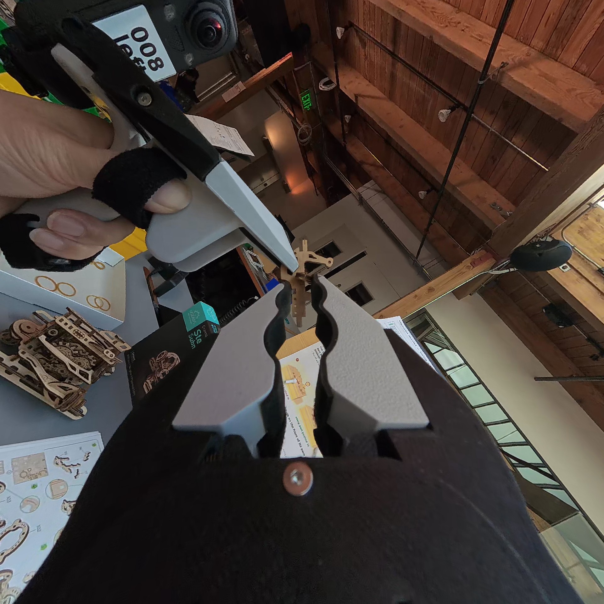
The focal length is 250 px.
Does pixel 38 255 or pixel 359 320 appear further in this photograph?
pixel 38 255

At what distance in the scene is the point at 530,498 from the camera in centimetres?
327.4

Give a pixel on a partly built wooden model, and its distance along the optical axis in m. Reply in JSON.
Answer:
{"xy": [55, 356], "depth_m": 0.295}

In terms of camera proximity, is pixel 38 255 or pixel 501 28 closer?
pixel 38 255

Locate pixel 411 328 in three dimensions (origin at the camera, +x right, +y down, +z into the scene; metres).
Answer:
(1.980, 0.484, 4.564)

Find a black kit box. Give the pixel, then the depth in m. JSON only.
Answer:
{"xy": [170, 353], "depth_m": 0.417}

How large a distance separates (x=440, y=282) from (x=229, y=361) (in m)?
3.082

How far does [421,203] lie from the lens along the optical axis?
4.405 meters

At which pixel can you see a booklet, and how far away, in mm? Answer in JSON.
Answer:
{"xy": [42, 483], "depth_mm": 259}

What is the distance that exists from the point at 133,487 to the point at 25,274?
1.620 ft

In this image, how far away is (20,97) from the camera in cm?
11.1

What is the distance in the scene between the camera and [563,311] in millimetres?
2954

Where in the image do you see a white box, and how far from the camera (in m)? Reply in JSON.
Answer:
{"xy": [65, 287], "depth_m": 0.417}

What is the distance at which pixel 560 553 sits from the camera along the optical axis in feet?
9.596

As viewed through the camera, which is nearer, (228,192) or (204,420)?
(204,420)

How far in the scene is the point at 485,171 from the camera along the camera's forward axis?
9.522 feet

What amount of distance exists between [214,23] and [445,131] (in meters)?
3.958

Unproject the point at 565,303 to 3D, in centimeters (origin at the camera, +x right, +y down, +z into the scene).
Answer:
(300.6, 1.6, 289.5)

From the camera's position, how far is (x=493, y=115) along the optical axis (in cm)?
247.0

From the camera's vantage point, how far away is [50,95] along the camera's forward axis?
1.722ft

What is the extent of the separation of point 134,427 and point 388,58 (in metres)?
4.652
